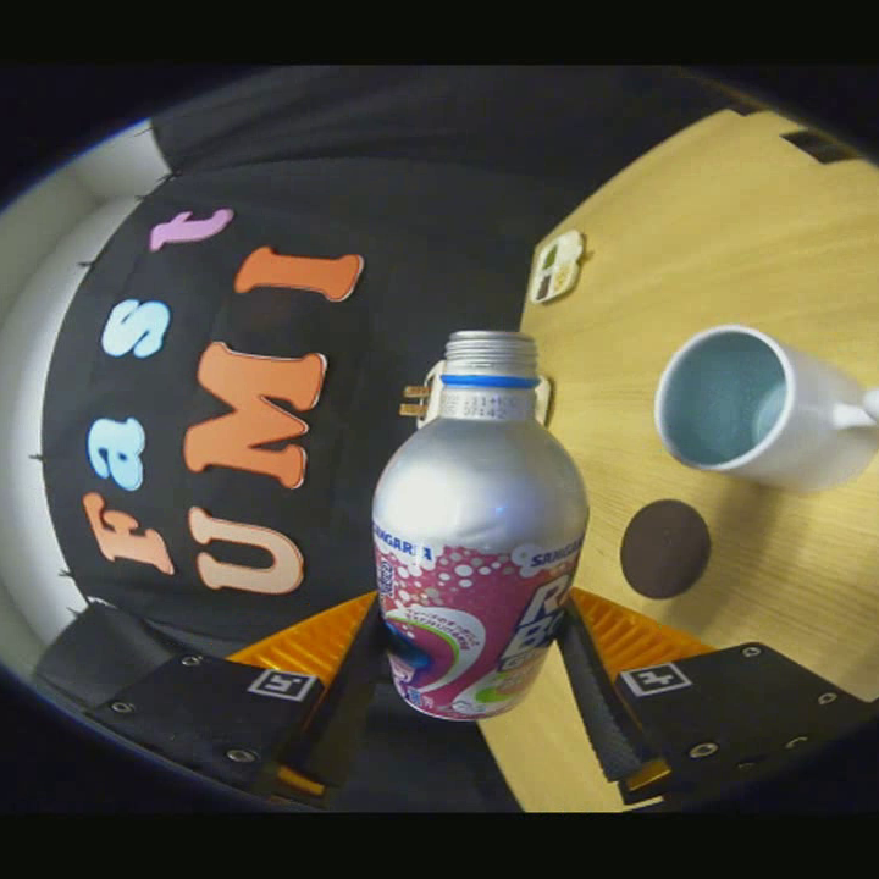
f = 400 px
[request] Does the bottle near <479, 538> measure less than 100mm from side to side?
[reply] Yes
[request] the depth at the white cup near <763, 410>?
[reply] 165mm
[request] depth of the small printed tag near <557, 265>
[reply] 476mm
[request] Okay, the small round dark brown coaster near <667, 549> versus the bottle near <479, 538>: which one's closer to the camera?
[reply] The bottle
